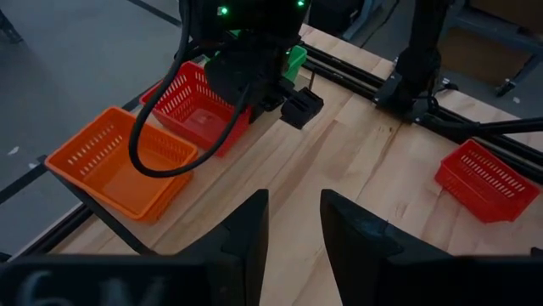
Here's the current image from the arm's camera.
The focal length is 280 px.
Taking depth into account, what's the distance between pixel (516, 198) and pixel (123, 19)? 280.7 cm
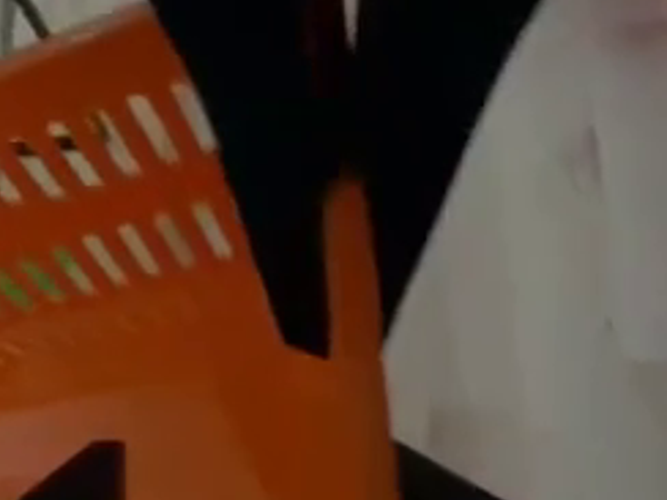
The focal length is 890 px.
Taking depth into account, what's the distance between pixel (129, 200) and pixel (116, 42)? 3.9 cm
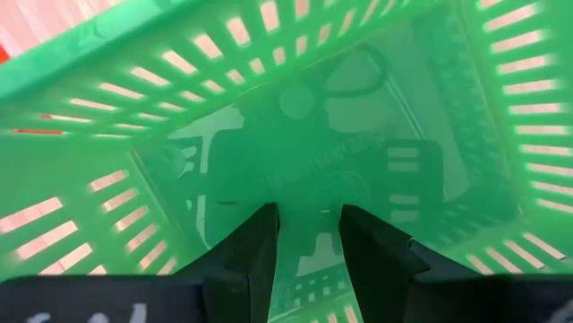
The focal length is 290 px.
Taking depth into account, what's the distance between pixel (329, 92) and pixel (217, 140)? 4.6 cm
